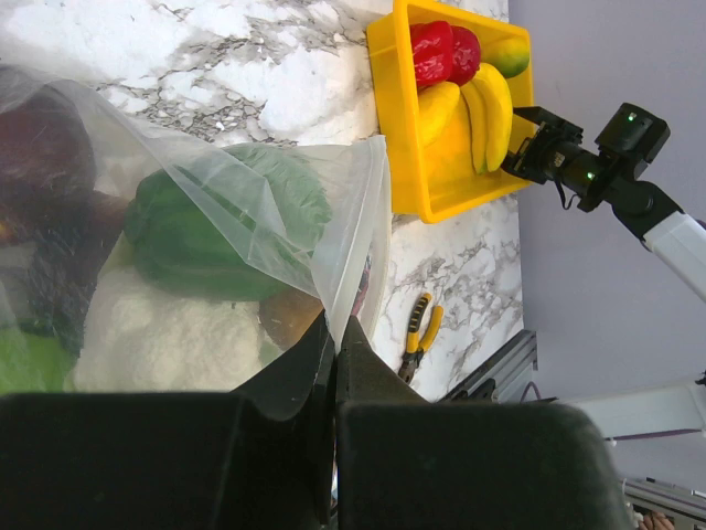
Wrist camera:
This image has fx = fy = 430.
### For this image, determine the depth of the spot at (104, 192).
Around 0.282 meters.

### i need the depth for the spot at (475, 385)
Around 0.746 meters.

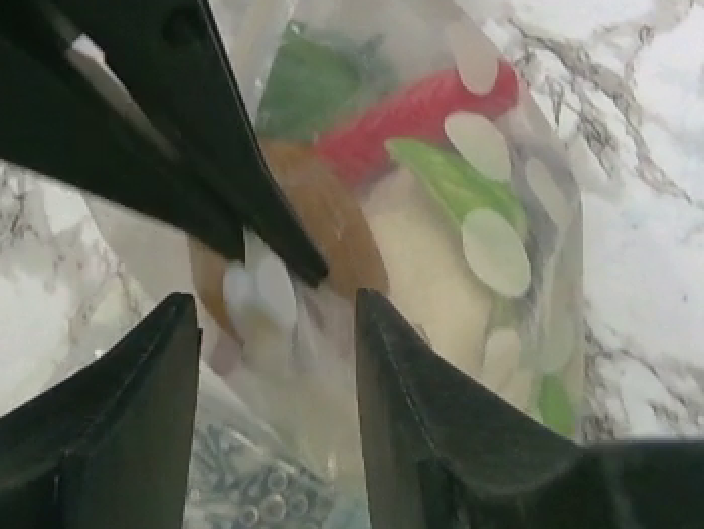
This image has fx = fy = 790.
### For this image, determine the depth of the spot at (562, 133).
Around 0.447 meters.

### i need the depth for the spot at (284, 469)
Around 0.384 meters.

